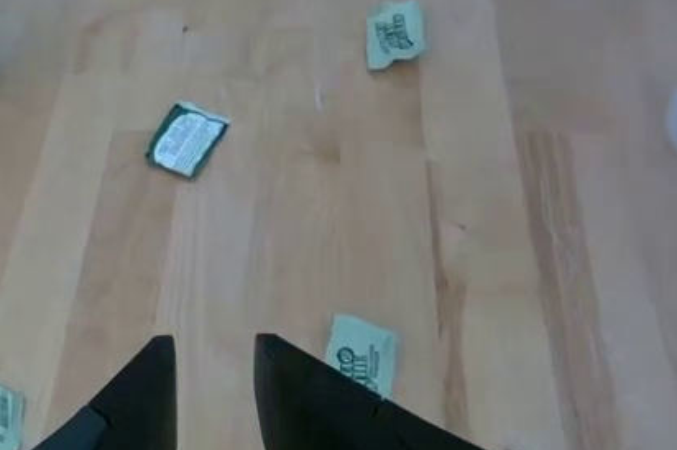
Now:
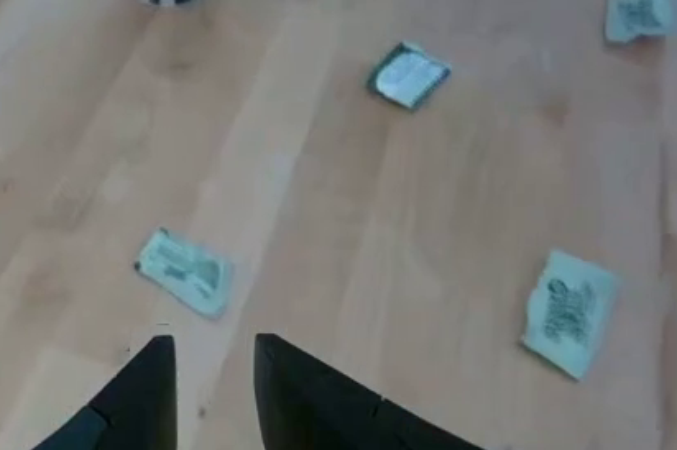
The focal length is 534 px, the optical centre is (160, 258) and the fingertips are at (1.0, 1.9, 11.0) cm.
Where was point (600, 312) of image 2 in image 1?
[387, 373]
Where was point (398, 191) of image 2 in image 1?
[186, 273]
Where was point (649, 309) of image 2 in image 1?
[431, 361]
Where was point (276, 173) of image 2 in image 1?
[64, 276]
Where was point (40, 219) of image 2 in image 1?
out of view
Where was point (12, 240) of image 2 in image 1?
out of view
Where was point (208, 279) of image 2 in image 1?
[0, 419]
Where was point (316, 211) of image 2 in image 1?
[106, 313]
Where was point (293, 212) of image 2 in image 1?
[83, 320]
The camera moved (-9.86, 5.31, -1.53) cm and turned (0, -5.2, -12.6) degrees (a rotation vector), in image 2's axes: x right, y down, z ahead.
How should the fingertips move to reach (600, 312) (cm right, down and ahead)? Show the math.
In image 1: (387, 373)
Lens distortion: small
Without the rotation = (387, 373) rotated by (0, 5.2, 12.6) degrees = (414, 432)
Shift in x = 414 − 600 = -186 px
Pixels from centre = 414 − 160 = 254 px
Depth = (focal length × move right − pixels from centre × move ahead) / shift = (534 × (-9.86) − 254 × (-1.53)) / (-186) = (-5265.24 − (-388.62)) / (-186) = -4876.62 / (-186) = 26.2 cm
Right of the camera ≈ 21.9 cm
Down from the camera ≈ 2.7 cm
From the fingertips = (right, down, depth) − fingertips = (21.9, 2.7, 26.2) − (1.0, 1.9, 11.0) = (20.9, 0.8, 15.2) cm
Between the fingers? no
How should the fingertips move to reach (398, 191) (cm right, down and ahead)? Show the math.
In image 1: (186, 273)
Lens distortion: small
Without the rotation = (186, 273) rotated by (0, 5.2, 12.6) degrees = (231, 284)
Shift in x = 231 − 398 = -167 px
Pixels from centre = 231 − 160 = 71 px
Depth = (focal length × move right − pixels from centre × move ahead) / shift = (534 × (-9.86) − 71 × (-1.53)) / (-167) = (-5265.24 − (-108.63)) / (-167) = -5156.61 / (-167) = 30.9 cm
Right of the camera = (x − centre x) × depth / focal length = (398 − 160) × 30.9 / 534 = 13.8 cm
Down from the camera = (y − centre y) × depth / focal length = (191 − 258) × 30.9 / 534 = -3.9 cm
From the fingertips = (right, down, depth) − fingertips = (13.8, -3.9, 30.9) − (1.0, 1.9, 11.0) = (12.8, -5.8, 19.9) cm
Between the fingers? no
